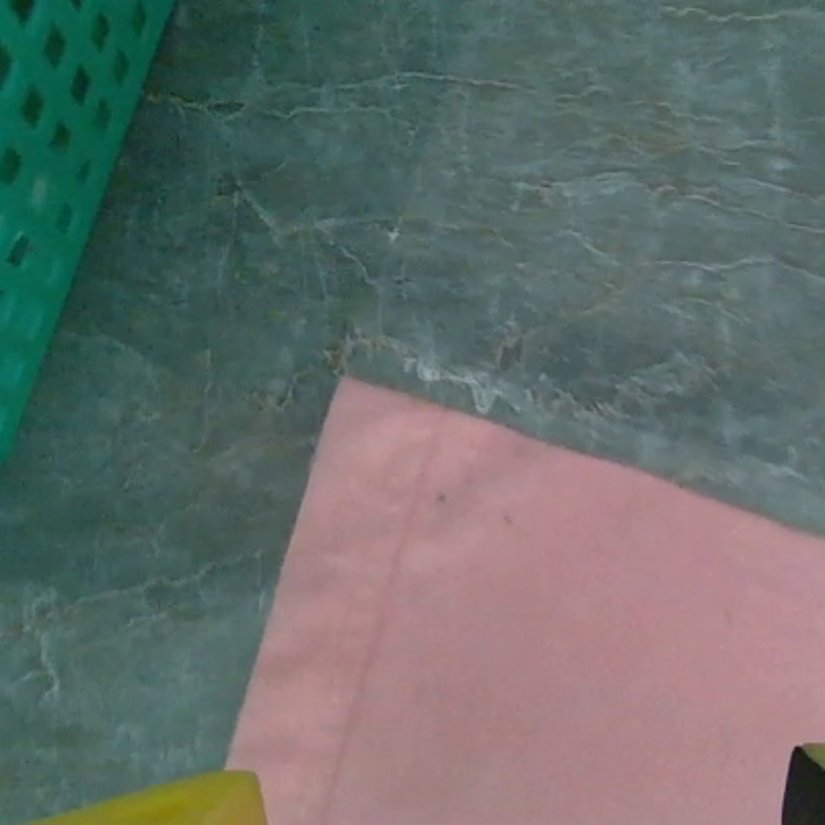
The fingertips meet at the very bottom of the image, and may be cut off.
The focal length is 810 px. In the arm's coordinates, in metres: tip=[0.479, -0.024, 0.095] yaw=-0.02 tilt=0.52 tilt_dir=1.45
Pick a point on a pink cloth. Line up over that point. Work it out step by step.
Pink cloth: pixel (548, 667)
Spot straight below the gripper: (506, 677)
Offset right in the image ≈ 0.009 m
Offset up in the image ≈ 0.001 m
Image right, in the arm's axes = (cos(yaw), sin(yaw)) = (cos(-0.02), sin(-0.02)) = (1.000, -0.020)
Image up, in the arm's axes = (-sin(yaw), cos(yaw)) = (0.020, 1.000)
Move = offset right × image right + offset up × image up = 0.009 × (1.000, -0.020) + 0.001 × (0.020, 1.000) = (0.009, 0.001) m
New position = tip + move = (0.479, -0.024) + (0.009, 0.001) = (0.488, -0.023) m
Distance to move = √(0.009² + 0.001²) = 0.009 m
Lined up already (within 0.02 m)? 0.009 < 0.02, so yes
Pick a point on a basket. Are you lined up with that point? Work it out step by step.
Basket: pixel (3, 95)
Spot straight below the gripper: (506, 677)
Offset right in the image ≈ -0.076 m
Offset up in the image ≈ 0.098 m
Image right, in the arm's axes = (cos(yaw), sin(yaw)) = (cos(-0.02), sin(-0.02)) = (1.000, -0.020)
Image up, in the arm's axes = (-sin(yaw), cos(yaw)) = (0.020, 1.000)
Move = offset right × image right + offset up × image up = -0.076 × (1.000, -0.020) + 0.098 × (0.020, 1.000) = (-0.074, 0.100) m
New position = tip + move = (0.479, -0.024) + (-0.074, 0.100) = (0.405, 0.076) m
Distance to move = √((-0.074)² + 0.100²) = 0.124 m
Lined up (within 0.02 m)? 0.124 ≥ 0.02, so no
